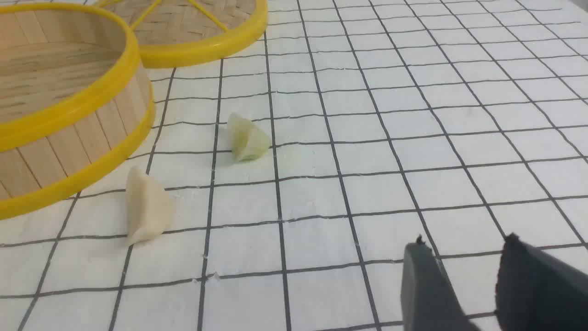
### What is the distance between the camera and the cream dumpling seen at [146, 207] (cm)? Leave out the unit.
26.0

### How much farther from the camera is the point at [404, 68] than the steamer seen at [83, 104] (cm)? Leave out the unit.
14.9

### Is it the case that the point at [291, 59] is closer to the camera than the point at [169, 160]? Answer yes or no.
no

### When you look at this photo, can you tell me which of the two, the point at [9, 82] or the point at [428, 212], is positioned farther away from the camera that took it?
point at [9, 82]

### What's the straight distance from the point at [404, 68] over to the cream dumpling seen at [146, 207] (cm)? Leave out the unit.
29.3

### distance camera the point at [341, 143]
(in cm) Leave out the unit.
34.1

